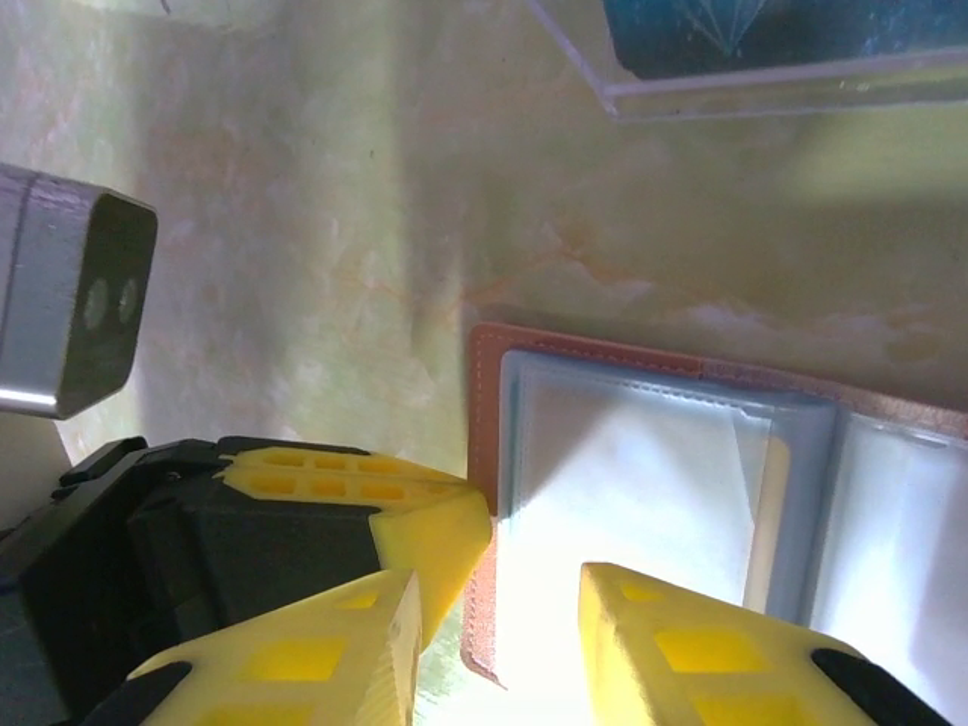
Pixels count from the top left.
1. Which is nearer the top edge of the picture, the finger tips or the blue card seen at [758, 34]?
The blue card seen at [758, 34] is closer to the top edge than the finger tips.
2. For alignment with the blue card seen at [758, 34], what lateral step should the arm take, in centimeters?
4.0 cm to the right or so.
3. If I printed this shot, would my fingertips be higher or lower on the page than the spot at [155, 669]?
In the shot, the fingertips appear higher than the spot at [155, 669].
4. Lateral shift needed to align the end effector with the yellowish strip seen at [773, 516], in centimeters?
Around 4.8 cm to the right.
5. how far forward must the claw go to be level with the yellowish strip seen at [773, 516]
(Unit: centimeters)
That'd be 1.2 cm.
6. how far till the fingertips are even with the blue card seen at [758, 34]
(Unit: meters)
Estimated 0.035 m.
